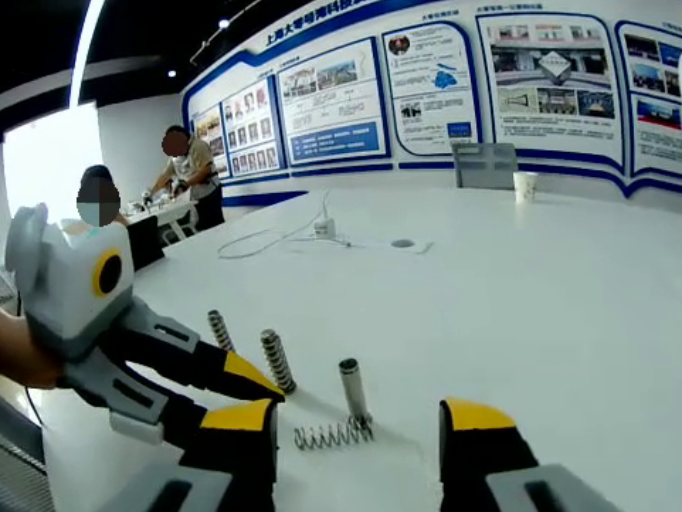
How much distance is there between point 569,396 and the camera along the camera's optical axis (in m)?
0.155

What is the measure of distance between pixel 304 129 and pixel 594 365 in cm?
295.9

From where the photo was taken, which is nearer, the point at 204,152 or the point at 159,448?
the point at 159,448

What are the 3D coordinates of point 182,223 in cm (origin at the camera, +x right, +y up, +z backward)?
(-129.9, 27.0, -218.2)

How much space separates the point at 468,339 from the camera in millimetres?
250

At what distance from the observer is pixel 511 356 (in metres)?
0.215

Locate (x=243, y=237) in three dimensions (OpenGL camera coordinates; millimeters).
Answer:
(-252, 48, -738)

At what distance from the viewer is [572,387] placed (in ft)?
0.529

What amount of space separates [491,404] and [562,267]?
0.278m

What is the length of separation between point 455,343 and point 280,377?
15.7cm

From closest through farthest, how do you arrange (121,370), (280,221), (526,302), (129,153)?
(121,370)
(526,302)
(280,221)
(129,153)

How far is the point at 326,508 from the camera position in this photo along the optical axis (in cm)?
12.5

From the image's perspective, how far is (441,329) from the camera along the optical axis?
27.3 cm

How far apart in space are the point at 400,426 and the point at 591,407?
0.147m

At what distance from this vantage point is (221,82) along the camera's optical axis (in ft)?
10.564

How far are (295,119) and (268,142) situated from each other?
0.503 m

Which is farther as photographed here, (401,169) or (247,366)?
(401,169)

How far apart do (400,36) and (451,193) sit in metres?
1.761

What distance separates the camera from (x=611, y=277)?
0.282 meters

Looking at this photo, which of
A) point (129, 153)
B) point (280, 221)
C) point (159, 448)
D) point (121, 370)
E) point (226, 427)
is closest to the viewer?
point (226, 427)

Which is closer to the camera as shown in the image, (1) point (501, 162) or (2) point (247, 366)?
(2) point (247, 366)

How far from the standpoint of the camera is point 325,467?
15.4cm

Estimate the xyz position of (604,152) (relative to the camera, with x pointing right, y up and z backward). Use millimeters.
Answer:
(1711, 704, -1290)
